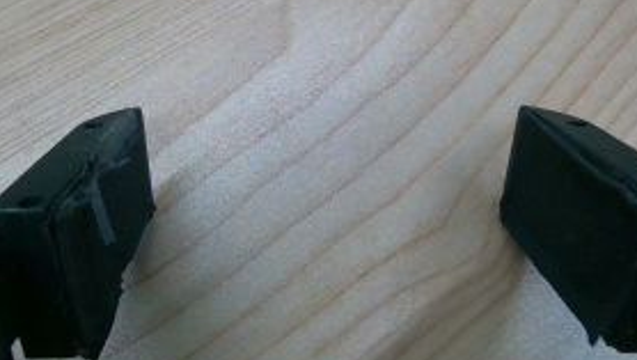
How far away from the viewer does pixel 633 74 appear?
0.405 feet

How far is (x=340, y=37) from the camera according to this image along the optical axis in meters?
0.122

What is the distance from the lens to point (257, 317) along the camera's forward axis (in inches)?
3.84

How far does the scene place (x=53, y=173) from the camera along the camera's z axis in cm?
6.9

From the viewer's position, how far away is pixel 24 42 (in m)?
0.117

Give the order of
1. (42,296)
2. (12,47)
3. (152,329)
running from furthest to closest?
(12,47) → (152,329) → (42,296)

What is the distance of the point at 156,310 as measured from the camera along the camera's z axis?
0.097 metres

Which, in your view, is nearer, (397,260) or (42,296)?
(42,296)

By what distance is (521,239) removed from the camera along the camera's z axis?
101mm

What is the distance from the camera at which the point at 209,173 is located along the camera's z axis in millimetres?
108

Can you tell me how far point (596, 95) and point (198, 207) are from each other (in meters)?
0.097

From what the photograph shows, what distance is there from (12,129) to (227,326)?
0.218 ft

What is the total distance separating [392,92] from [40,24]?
3.52 inches

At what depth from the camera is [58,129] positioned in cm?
11.0

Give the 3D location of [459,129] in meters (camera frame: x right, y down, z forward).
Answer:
(0.032, -0.012, 0.115)

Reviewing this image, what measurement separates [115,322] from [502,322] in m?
0.075

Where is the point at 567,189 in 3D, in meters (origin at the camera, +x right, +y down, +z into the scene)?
(0.038, 0.001, 0.078)

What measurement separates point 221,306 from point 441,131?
0.061 m

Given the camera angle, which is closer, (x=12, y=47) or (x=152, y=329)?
(x=152, y=329)

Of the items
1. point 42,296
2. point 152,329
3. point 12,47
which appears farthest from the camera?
point 12,47

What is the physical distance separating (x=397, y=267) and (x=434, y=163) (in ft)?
0.082

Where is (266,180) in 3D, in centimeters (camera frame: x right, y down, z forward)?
(-1.1, 0.0, 10.8)

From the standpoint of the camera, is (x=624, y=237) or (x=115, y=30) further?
(x=115, y=30)
